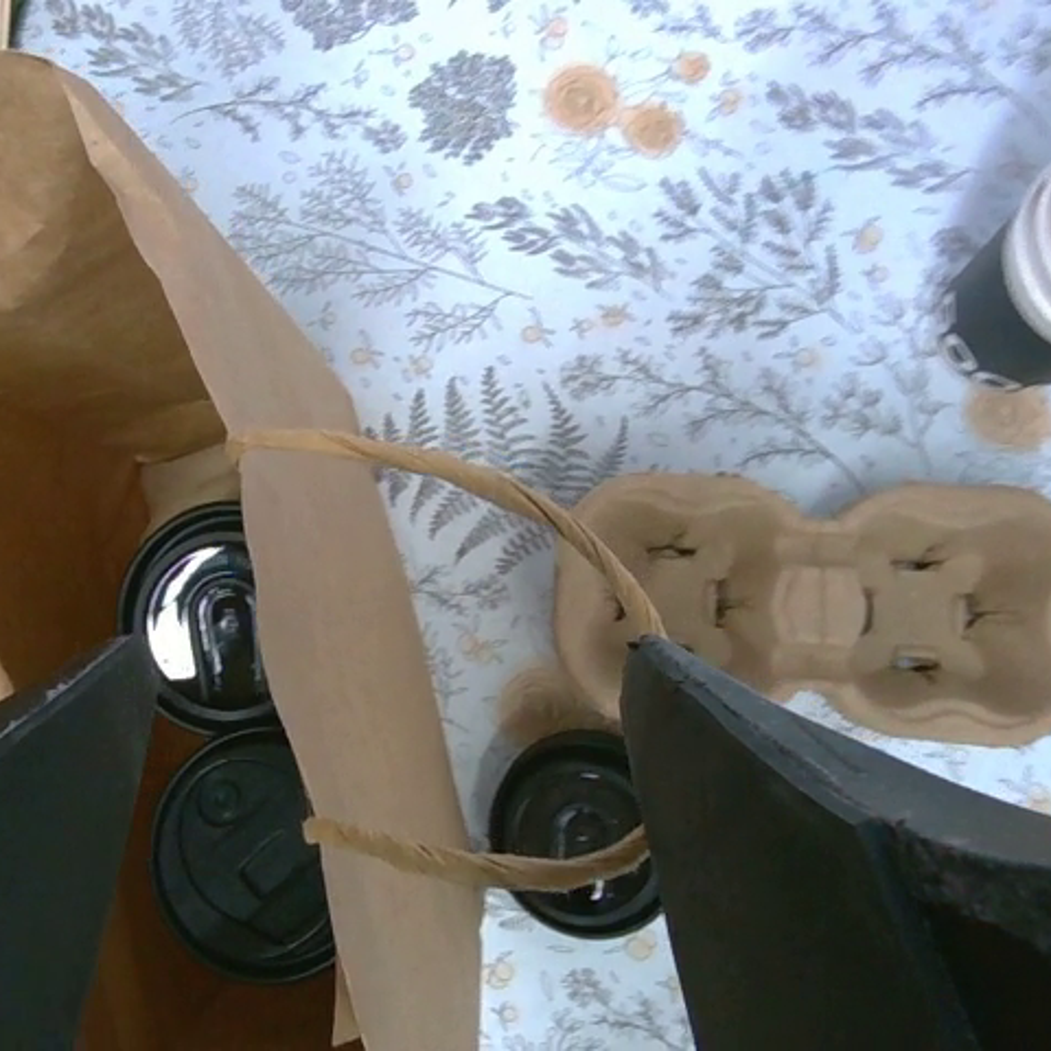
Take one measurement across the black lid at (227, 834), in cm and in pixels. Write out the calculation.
True span ≈ 8.0 cm
Edges: (205, 745), (264, 981)
Apparent span = √((264 - 205)² + (981 - 745)²) = 243 px
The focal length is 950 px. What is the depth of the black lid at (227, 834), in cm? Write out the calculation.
Depth = focal length × true span / apparent span = 950 × 8.0 / 243 = 31.3 cm
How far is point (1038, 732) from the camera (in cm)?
37.8
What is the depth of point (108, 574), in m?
0.426
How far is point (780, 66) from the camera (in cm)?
48.1
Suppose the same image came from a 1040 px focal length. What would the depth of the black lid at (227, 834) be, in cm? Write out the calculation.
Depth = focal length × true span / apparent span = 1040 × 8.0 / 243 = 34.2 cm
